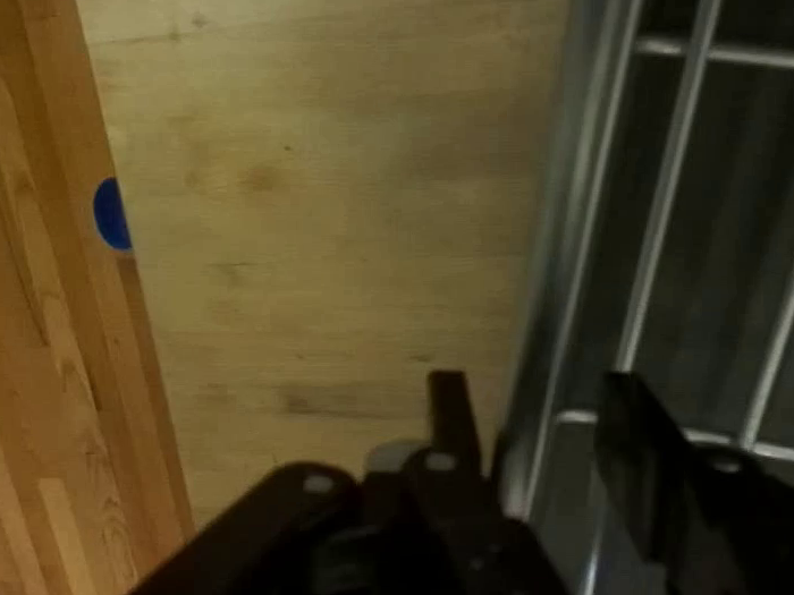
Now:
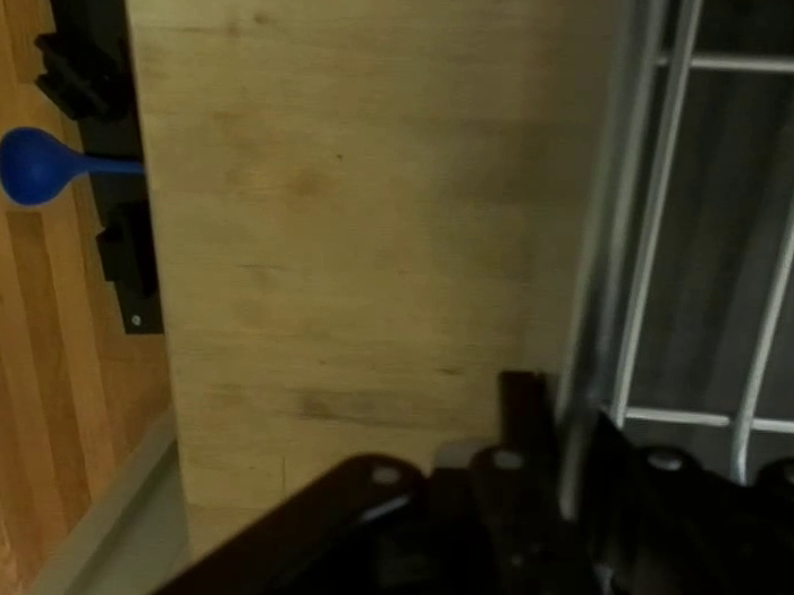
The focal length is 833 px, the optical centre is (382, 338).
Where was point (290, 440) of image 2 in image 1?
[278, 438]
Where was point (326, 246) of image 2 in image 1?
[287, 240]
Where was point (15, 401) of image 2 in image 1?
[135, 439]
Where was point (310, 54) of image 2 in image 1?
[248, 51]
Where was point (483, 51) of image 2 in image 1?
[411, 27]
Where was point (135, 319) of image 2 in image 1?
hidden
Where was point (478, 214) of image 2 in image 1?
[428, 194]
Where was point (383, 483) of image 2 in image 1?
on the gripper
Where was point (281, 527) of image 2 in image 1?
on the gripper
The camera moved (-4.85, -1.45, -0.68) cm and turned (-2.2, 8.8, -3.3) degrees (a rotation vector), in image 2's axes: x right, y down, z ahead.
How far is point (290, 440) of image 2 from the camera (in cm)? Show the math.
Same point in image 1: (278, 438)
Lens distortion: small
With the camera's turn undone = (278, 438) rotated by (2.2, -8.8, 3.3) degrees = (140, 398)
Parallax in x = 140 - 290 = -150 px
Pixels from centre = 140 - 382 = -242 px
Depth = (focal length · move right - pixels from centre · move ahead) / parallax = (833 · (-4.85) - (-242) · (-0.68)) / (-150) = (-4040.05 - 164.56) / (-150) = -4204.61 / (-150) = 28.0 cm
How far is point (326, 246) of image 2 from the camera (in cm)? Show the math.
Same point in image 1: (287, 240)
Lens distortion: small
With the camera's turn undone = (287, 240) rotated by (2.2, -8.8, 3.3) degrees = (160, 195)
Parallax in x = 160 - 326 = -166 px
Pixels from centre = 160 - 382 = -222 px
Depth = (focal length · move right - pixels from centre · move ahead) / parallax = (833 · (-4.85) - (-222) · (-0.68)) / (-166) = (-4040.05 - 150.96) / (-166) = -4191.01 / (-166) = 25.2 cm
